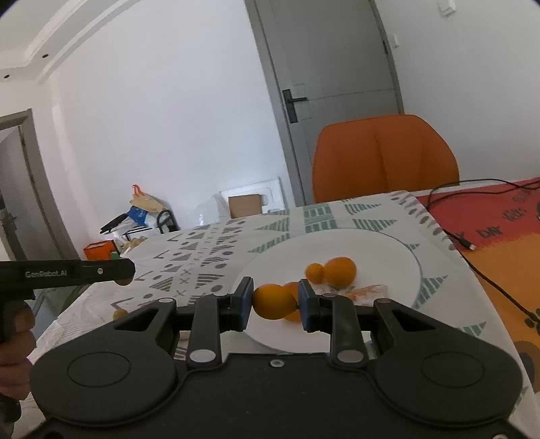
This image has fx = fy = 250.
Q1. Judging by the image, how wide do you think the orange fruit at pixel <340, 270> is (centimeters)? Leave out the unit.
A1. 4

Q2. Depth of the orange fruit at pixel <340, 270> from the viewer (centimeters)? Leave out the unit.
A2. 27

